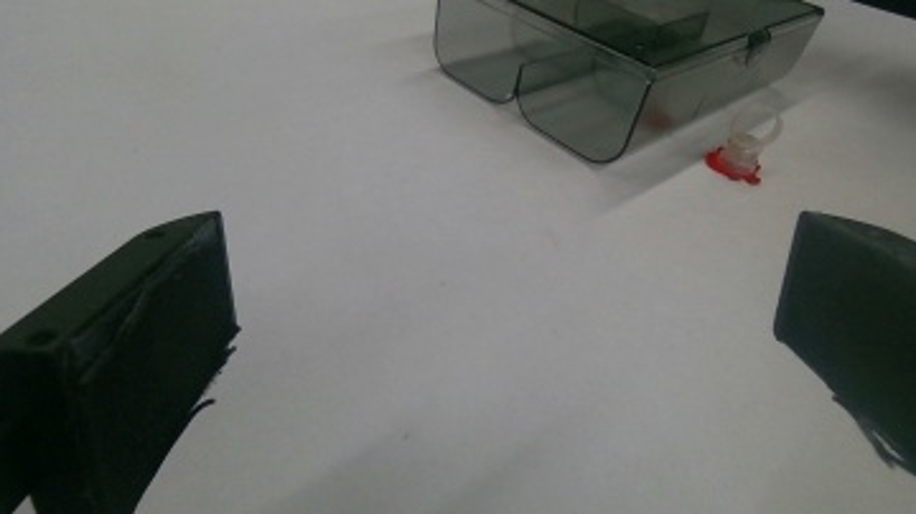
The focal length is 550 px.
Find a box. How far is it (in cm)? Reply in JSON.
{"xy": [594, 75], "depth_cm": 22.3}
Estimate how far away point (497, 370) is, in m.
0.155
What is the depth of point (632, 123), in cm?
22.0
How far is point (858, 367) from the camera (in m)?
0.073
